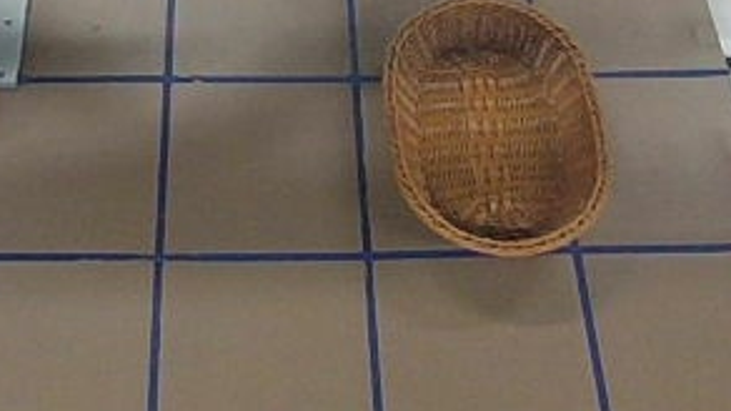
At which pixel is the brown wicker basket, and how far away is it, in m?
(499, 124), 1.119 m
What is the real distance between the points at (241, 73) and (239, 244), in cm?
23.3
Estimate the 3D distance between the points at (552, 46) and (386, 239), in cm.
31.8
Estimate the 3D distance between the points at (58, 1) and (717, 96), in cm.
85.9
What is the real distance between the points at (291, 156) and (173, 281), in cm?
21.0
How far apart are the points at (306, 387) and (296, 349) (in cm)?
4.2
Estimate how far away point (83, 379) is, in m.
0.995
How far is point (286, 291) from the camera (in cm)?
103.9
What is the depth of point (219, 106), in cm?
116.0
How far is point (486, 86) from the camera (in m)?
1.147
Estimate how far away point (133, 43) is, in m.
1.210
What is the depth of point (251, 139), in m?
1.138
